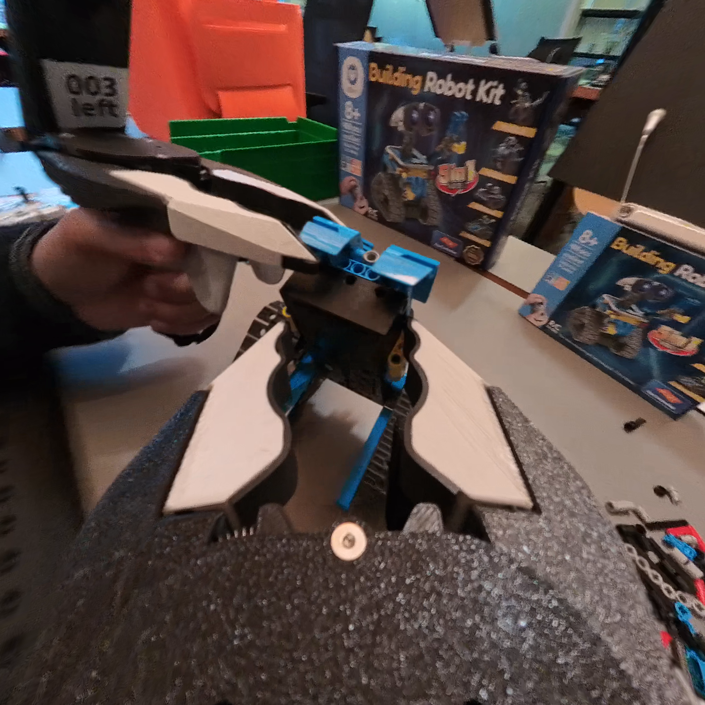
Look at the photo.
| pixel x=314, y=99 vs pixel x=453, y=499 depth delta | 816 millimetres |
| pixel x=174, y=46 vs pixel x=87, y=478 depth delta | 301 millimetres |
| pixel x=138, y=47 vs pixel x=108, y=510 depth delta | 500 millimetres |
